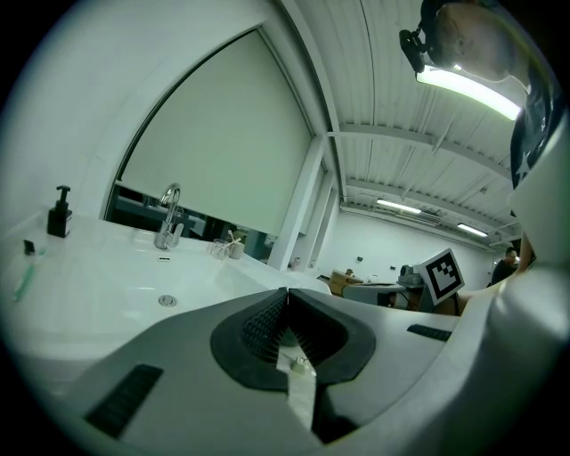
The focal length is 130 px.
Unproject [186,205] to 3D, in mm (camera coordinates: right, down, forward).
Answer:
(-588, -127, 685)

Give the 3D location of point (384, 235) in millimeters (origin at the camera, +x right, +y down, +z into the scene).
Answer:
(3337, 300, 3997)

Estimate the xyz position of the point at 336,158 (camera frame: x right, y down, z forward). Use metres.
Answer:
(1.086, -1.480, 2.654)

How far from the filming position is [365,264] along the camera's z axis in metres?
4.054

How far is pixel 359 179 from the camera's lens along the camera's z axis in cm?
319.7

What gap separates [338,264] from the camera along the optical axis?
14.219 feet

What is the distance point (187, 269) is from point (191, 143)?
67.5cm

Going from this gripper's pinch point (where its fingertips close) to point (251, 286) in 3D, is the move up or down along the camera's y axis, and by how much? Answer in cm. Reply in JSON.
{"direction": "down", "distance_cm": 20.6}

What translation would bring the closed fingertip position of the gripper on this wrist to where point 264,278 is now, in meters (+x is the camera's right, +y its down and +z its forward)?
(-0.114, 0.193, 0.503)

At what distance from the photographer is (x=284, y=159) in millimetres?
1424

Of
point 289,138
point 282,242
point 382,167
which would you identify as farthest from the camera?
point 382,167

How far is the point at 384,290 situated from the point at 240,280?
564 millimetres

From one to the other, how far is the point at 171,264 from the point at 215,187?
58.2 cm

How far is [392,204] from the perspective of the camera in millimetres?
2945

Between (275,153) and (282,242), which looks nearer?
(275,153)

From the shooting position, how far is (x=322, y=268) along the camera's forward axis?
446.5cm

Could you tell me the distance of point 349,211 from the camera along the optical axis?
4.459 meters

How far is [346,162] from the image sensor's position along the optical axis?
275.7 cm

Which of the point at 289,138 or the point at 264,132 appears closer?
the point at 264,132

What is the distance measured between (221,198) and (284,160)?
34.79 inches

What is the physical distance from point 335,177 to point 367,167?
0.777 m

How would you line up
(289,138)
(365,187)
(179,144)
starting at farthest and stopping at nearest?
1. (365,187)
2. (289,138)
3. (179,144)

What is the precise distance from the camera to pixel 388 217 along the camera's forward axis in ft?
12.373

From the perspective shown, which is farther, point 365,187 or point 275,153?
point 365,187

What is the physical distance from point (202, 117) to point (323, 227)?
327.1 centimetres

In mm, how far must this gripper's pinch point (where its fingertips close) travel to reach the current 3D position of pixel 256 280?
504

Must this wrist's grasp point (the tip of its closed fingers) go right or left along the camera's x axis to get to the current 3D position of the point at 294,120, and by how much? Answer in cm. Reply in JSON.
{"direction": "right", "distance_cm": 8.9}
